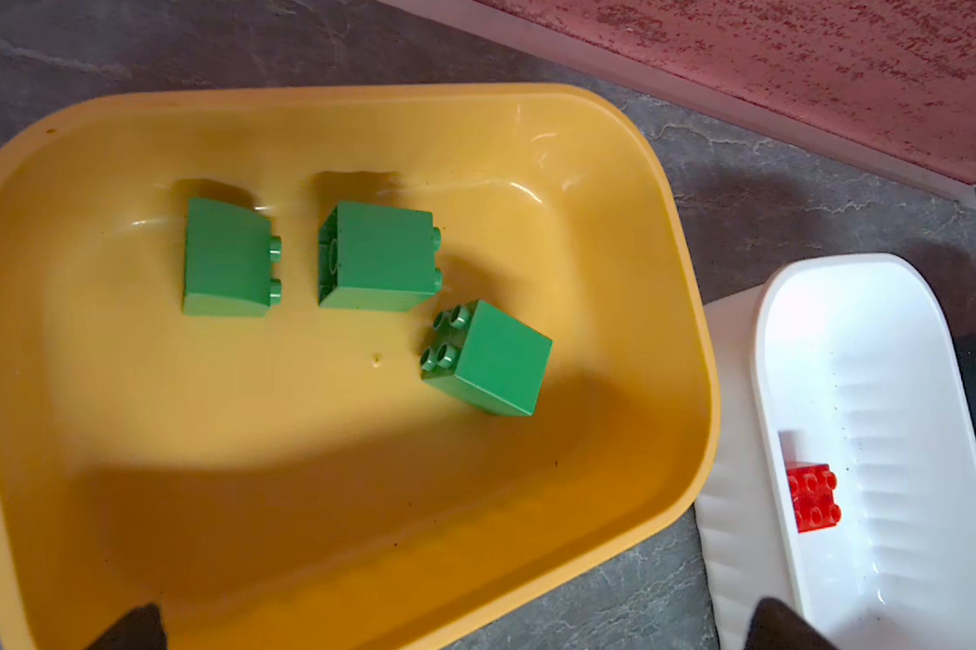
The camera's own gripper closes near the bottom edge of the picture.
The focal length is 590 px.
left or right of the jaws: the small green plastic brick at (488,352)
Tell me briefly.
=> Right.
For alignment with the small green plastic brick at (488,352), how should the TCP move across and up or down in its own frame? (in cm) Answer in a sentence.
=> Shift 1.6 cm right and 3.4 cm down.
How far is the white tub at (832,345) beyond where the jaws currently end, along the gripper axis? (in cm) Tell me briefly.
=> Roughly 25.5 cm ahead of the tips.
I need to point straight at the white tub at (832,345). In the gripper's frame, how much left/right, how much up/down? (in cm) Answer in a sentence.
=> You'd move 24.1 cm right and 10.2 cm down.
